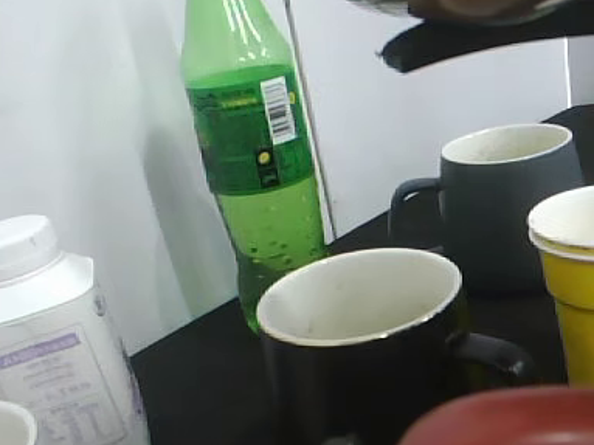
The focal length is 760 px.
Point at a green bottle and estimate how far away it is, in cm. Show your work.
Pixel: (248, 129)
Edges: (199, 142), (305, 118)
Size in pixels = √((305 - 199)² + (142 - 118)²) = 109 px
True size ≈ 5.8 cm
Distance from the camera = focal length · true size / size in pixels = 760 · 5.8 / 109 = 40.4 cm
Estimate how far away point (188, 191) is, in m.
0.486
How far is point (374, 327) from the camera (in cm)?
32.2
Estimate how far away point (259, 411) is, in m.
0.381
